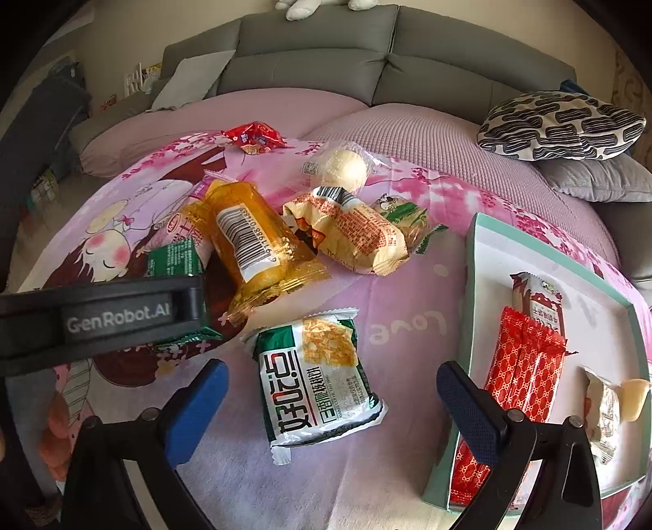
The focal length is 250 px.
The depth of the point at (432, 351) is 0.147 m.
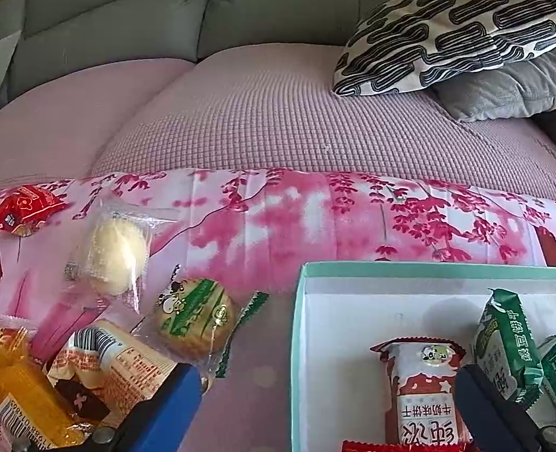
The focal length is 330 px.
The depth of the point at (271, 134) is 0.374 m.
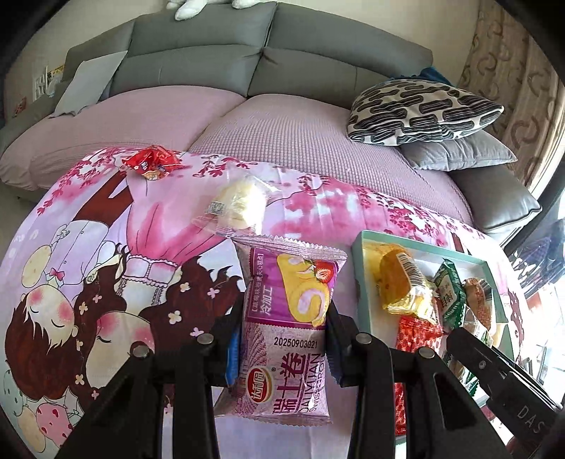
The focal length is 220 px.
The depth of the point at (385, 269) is 0.206 m.
